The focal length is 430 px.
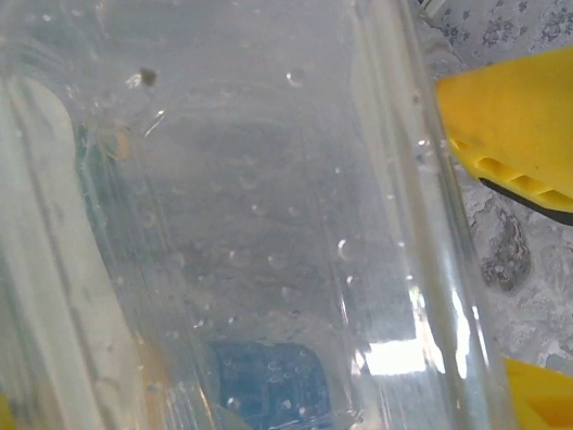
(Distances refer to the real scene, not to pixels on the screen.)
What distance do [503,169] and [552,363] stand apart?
0.306 metres

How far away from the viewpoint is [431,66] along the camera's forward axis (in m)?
0.530

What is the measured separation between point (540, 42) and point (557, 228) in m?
0.282

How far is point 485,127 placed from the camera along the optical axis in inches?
5.12

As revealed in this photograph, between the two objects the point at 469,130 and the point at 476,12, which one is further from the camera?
the point at 476,12

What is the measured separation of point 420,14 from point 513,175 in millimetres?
551

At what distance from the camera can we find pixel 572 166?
128 millimetres

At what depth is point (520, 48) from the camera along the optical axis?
23.65 inches

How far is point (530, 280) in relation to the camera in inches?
15.80

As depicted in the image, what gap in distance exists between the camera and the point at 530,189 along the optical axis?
0.460ft

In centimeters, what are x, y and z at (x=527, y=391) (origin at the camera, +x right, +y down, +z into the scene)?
(3.9, 2.9, 6.7)

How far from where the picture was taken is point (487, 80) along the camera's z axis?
5.22 inches

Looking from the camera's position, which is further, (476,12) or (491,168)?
(476,12)

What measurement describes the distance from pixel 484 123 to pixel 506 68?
21mm

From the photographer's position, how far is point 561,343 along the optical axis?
1.230 feet

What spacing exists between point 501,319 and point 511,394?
0.331m

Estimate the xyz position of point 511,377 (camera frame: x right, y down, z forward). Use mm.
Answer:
(39, 28, 71)

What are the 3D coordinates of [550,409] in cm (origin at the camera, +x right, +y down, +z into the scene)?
(4.2, 3.1, 6.5)

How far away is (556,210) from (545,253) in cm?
34.9

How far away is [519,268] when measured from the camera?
0.403m
